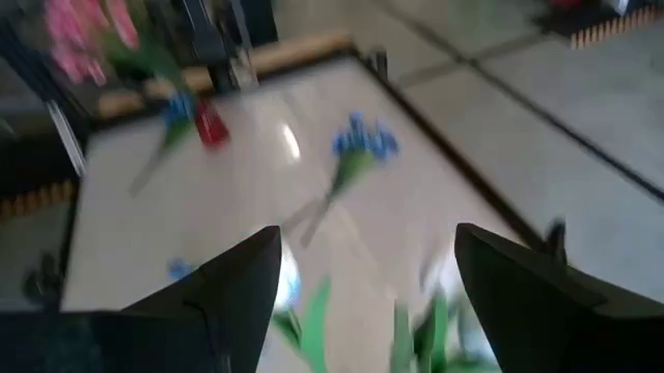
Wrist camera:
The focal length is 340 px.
the red vase near (213, 131) span across: 5.5 centimeters
depth to the red vase near (213, 131): 73.1 centimeters
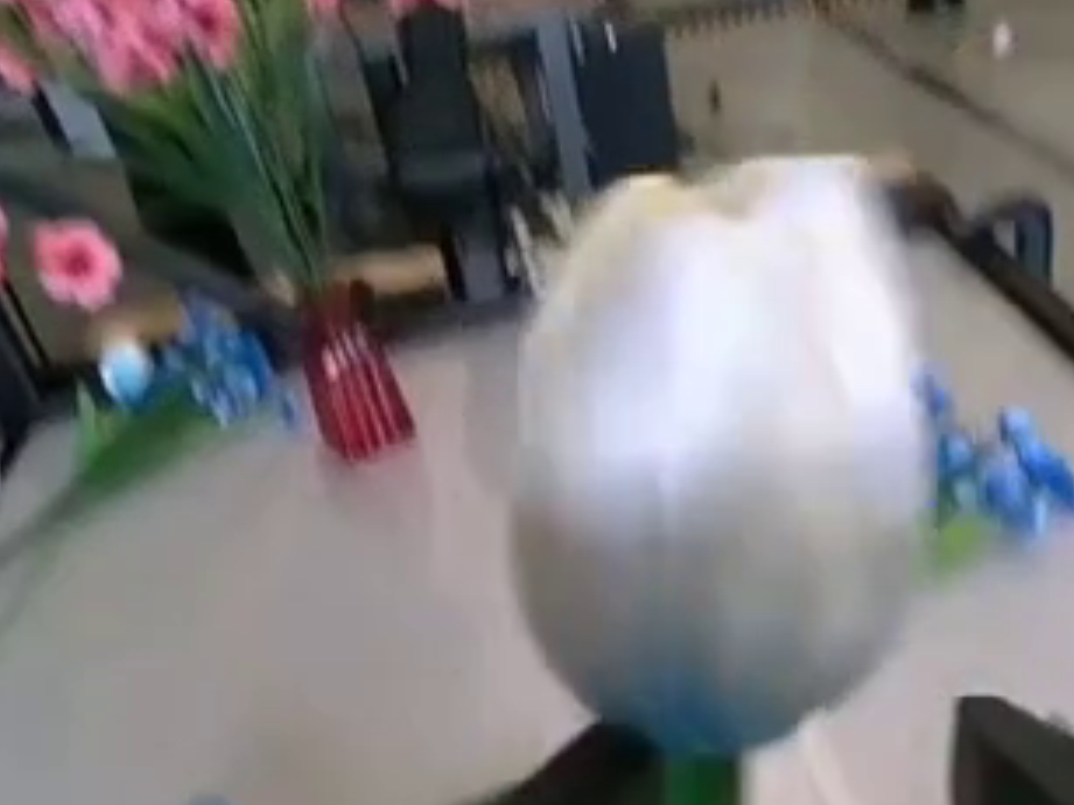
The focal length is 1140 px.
the white tulip near (729, 460) span across: 3.5 centimeters
depth to the white tulip near (729, 460): 8.8 centimeters
